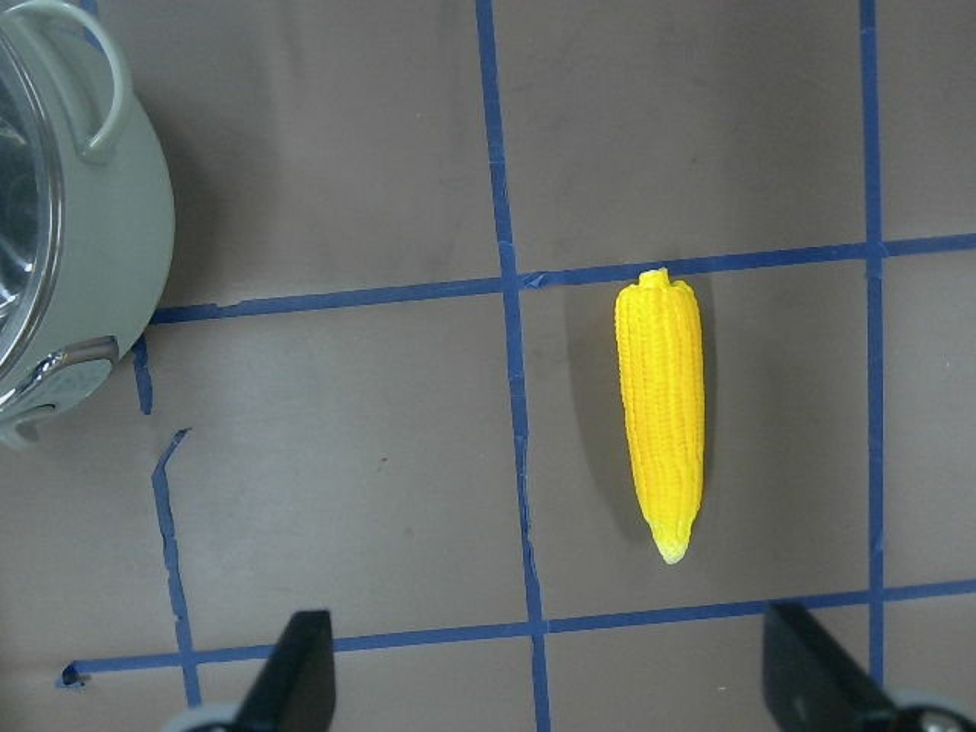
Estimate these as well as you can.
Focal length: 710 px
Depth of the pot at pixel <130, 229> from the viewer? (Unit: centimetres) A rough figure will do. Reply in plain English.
Along the camera's viewing axis, the pot at pixel <130, 229> is 37 cm out.
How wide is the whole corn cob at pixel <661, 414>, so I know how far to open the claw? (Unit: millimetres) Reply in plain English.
Edge to edge, the whole corn cob at pixel <661, 414> spans 49 mm.
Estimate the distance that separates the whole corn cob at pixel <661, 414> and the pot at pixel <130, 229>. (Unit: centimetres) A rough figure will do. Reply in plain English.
distance from the whole corn cob at pixel <661, 414> to the pot at pixel <130, 229> is roughly 31 cm
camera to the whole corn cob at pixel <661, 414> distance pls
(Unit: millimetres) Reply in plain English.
Seen from the camera, the whole corn cob at pixel <661, 414> lies at a depth of 426 mm.
